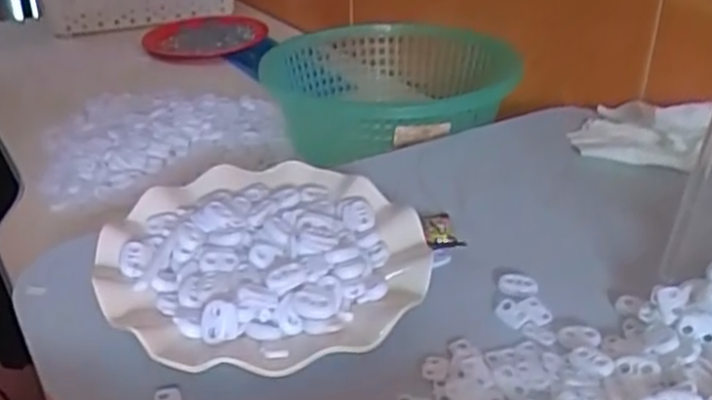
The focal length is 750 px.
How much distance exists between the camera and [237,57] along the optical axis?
0.963 m

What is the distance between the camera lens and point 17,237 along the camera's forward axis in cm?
61.4

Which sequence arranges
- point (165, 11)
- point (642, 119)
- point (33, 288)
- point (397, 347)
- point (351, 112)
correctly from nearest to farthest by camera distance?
point (397, 347) < point (33, 288) < point (642, 119) < point (351, 112) < point (165, 11)

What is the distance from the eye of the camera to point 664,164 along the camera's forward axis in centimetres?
55.1

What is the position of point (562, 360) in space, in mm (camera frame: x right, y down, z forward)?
(104, 81, 378)

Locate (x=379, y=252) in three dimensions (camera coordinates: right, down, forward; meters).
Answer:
(0.014, 0.030, 0.429)

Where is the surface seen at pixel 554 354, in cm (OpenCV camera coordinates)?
(10.1, 7.9, 38.3)

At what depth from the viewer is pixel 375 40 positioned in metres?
0.754

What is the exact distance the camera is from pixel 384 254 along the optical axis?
1.411 feet

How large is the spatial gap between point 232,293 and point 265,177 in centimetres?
12.9

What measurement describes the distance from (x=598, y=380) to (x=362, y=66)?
1.609 ft

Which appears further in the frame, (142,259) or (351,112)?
(351,112)

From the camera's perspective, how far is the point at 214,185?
47.7cm

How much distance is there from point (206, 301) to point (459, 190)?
0.212 metres

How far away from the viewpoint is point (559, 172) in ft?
1.801

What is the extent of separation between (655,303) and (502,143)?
0.210 m

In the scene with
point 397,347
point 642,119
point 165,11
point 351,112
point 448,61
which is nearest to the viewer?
point 397,347

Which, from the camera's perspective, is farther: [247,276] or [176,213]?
[176,213]

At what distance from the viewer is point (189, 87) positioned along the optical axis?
1000 mm

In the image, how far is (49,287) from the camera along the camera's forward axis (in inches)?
16.61

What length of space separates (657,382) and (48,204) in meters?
0.510

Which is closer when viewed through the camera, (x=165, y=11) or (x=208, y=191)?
(x=208, y=191)

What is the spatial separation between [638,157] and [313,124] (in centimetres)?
29.3
